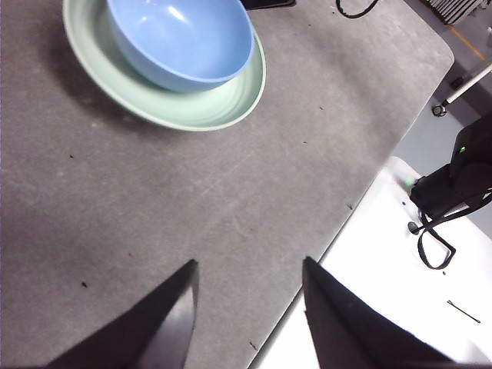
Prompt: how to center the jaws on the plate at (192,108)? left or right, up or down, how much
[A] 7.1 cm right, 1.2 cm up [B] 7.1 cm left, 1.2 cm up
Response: B

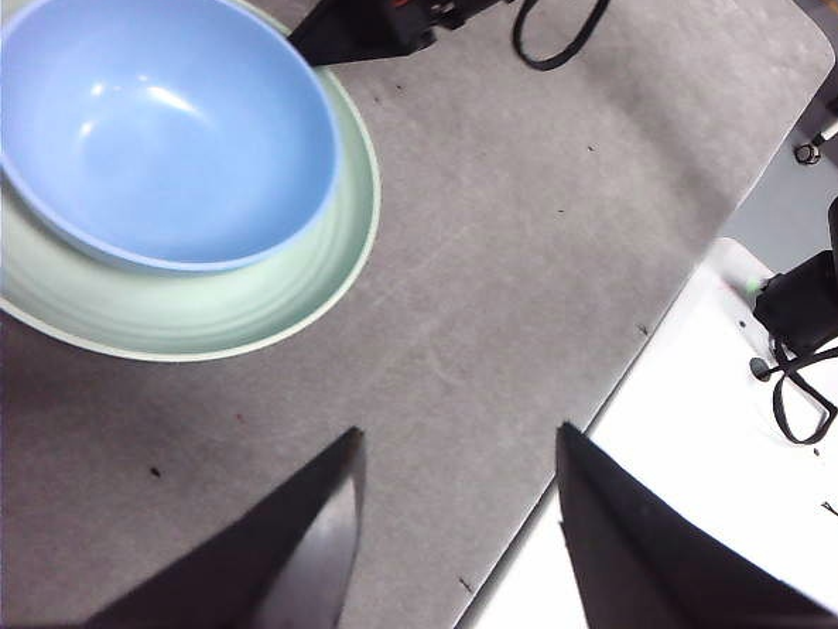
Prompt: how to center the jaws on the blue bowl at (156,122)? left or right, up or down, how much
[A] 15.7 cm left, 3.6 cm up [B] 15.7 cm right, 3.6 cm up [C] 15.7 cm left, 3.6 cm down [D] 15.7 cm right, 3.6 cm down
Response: A

